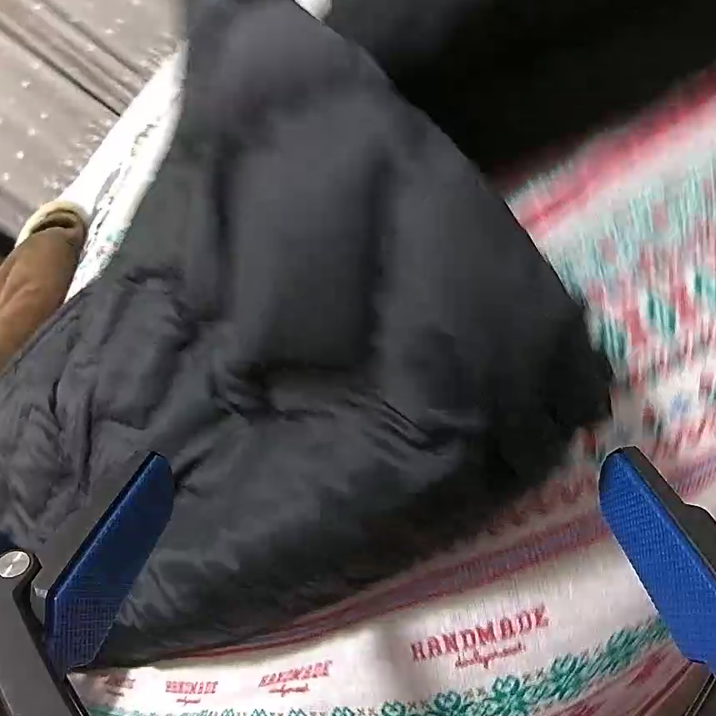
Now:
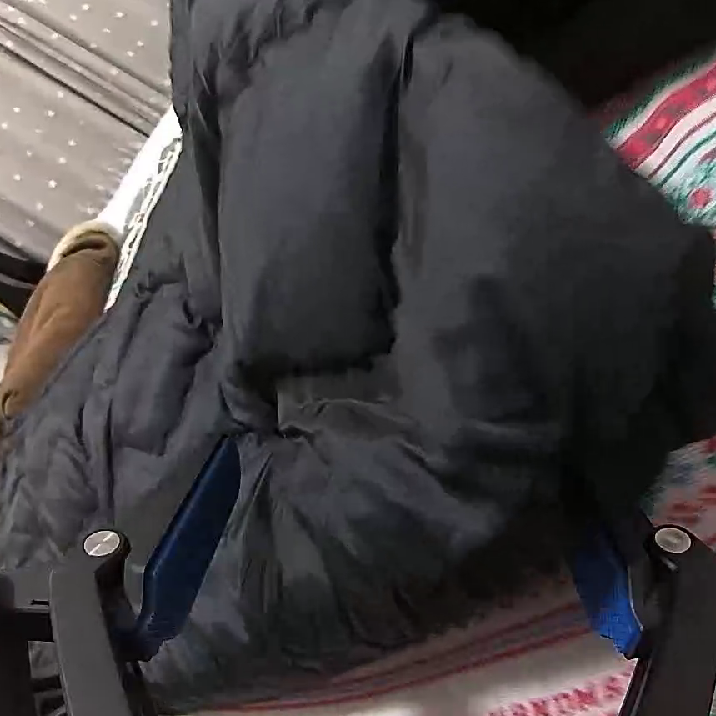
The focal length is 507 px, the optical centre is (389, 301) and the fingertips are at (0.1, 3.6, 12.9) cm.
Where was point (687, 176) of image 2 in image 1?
[599, 227]
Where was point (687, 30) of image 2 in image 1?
[639, 78]
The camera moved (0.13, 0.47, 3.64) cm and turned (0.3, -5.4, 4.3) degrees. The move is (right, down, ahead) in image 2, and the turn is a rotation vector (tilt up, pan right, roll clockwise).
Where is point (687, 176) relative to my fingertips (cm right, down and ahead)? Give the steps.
Same point in image 1: (599, 227)
Lens distortion: too large to triangulate
Depth by eye ≈ 12.9 cm
Right of the camera ≈ 8.8 cm
Down from the camera ≈ -3.7 cm
From the fingertips = (right, down, depth) - fingertips = (8.8, -3.7, 12.9) - (0.1, 3.6, 12.9) = (8.7, -7.3, 0.0) cm
Would the fingertips close on that exact spot? no
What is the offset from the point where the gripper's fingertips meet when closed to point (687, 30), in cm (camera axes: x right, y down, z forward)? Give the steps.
Same point in image 1: (639, 78)
Lens distortion: too large to triangulate
Depth by eye ≈ 13.7 cm
Right of the camera ≈ 10.4 cm
Down from the camera ≈ -9.5 cm
From the fingertips = (right, down, depth) - fingertips = (10.4, -9.5, 13.7) - (0.1, 3.6, 12.9) = (10.3, -13.1, 0.8) cm
Would the fingertips close on that exact spot? no
